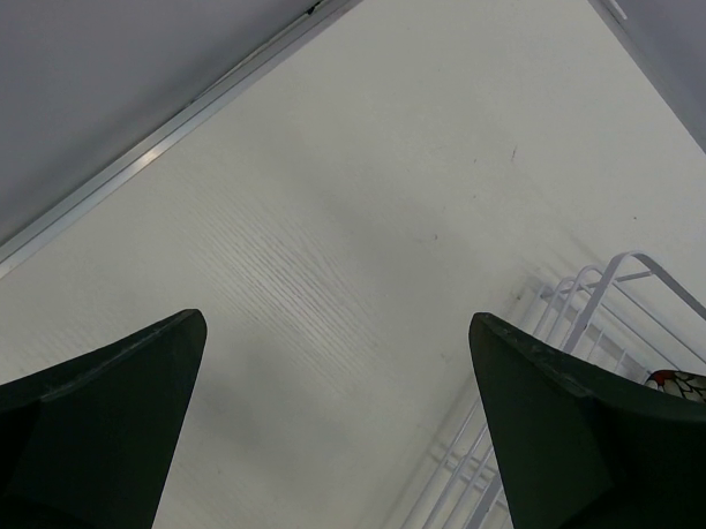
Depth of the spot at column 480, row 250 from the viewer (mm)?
The spot at column 480, row 250 sits about 394 millimetres away.
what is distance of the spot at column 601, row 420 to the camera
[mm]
About 71 millimetres.
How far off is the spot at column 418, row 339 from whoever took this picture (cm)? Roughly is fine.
Approximately 37 centimetres.
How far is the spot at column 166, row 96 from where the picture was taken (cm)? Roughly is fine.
Maybe 35 centimetres.
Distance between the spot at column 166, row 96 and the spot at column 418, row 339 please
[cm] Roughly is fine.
About 28 centimetres, straight-line.
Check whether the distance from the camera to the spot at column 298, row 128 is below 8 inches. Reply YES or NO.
NO
